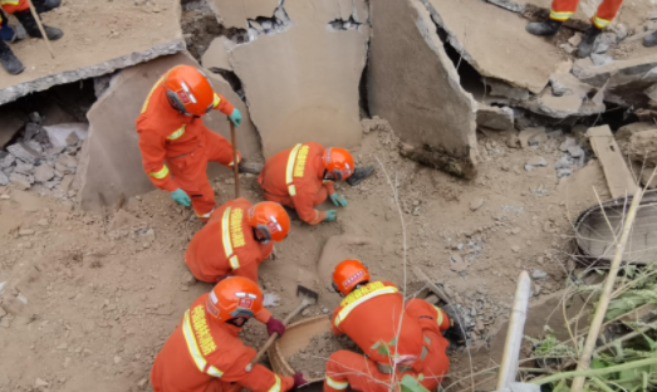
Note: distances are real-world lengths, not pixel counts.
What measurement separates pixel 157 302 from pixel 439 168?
2728 millimetres

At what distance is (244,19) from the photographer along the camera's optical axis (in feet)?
14.1

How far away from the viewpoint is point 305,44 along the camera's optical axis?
4526 millimetres

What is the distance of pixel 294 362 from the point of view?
338 centimetres

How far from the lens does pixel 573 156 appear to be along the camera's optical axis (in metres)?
4.14

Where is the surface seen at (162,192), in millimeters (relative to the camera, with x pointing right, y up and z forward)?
(-1547, 29, 4242)

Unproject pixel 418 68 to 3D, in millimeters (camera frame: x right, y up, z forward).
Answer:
(813, 1148, 4211)

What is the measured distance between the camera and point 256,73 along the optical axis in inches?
173

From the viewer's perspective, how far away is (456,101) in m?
3.90

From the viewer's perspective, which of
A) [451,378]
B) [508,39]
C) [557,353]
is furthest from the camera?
[508,39]

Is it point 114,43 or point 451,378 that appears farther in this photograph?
point 114,43

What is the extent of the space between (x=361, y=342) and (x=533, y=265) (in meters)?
1.64

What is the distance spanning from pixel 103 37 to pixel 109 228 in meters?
1.64

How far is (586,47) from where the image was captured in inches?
169

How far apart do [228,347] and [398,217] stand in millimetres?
2084

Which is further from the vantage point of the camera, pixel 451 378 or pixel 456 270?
pixel 456 270

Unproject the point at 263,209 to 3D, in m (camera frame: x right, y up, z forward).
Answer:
(-0.48, -0.10, 3.33)

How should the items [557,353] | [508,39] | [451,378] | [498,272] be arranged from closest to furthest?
[557,353], [451,378], [498,272], [508,39]

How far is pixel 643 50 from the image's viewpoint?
4.22 metres

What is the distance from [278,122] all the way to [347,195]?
1.01m

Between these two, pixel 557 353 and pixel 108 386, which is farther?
pixel 108 386

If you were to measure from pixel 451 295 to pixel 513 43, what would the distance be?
240 cm

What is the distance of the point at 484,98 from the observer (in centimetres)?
434
